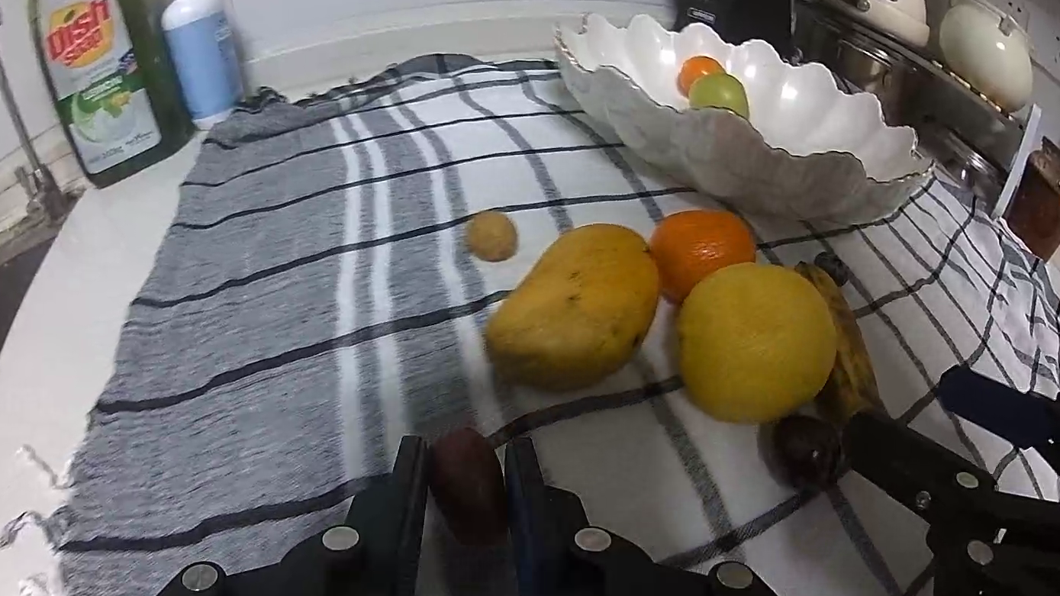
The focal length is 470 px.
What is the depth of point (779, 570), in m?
0.111
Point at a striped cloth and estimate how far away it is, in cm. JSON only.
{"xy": [258, 303], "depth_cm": 19.9}
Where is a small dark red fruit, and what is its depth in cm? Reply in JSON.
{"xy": [469, 495], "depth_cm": 11.1}
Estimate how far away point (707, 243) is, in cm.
16.4
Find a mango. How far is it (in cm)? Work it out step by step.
Position in the image: (575, 307)
Edges: (529, 271), (632, 356)
Size in pixels = sqrt((632 - 529)^2 + (356 - 271)^2) = 134 px
Actual size: about 4.6 cm
Depth = focal length * actual size / size in pixels = 470 * 4.6 / 134 = 16.1 cm
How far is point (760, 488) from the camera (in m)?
0.131
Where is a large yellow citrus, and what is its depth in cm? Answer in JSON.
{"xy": [758, 341], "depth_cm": 11.9}
